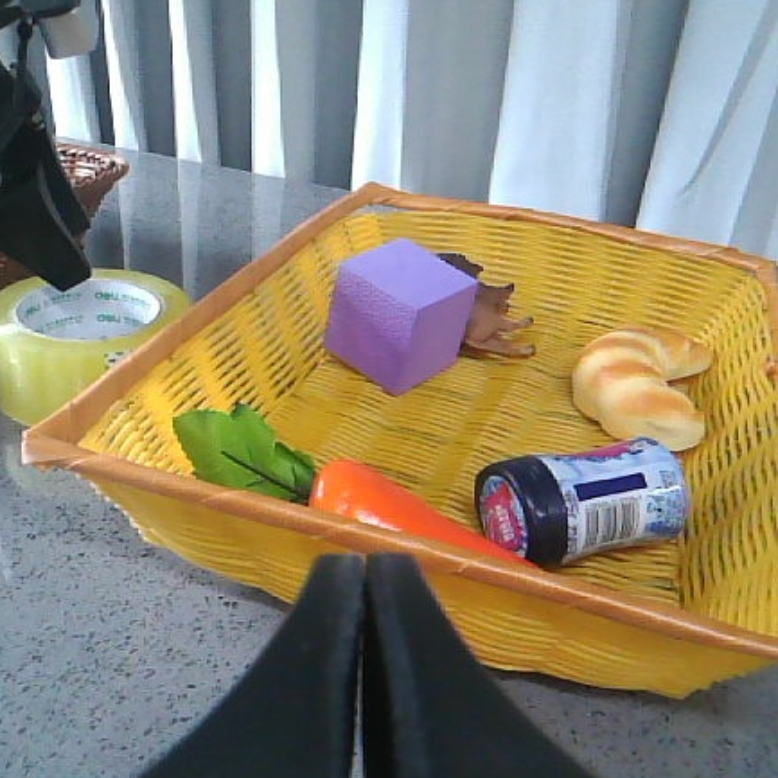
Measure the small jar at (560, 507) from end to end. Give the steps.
True size ~ 9.0 cm
Edges: (480, 520), (687, 487)
Size in pixels = sqrt((687 - 480)**2 + (520 - 487)**2) = 210 px
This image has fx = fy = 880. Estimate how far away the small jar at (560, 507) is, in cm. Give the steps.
Distance from the camera = focal length * true size / size in pixels = 880 * 9.0 / 210 = 37.7 cm
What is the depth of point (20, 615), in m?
0.359
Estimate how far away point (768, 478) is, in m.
0.382
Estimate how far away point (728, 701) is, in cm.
34.5
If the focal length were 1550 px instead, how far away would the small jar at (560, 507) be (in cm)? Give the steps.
Distance from the camera = focal length * true size / size in pixels = 1550 * 9.0 / 210 = 66.4 cm
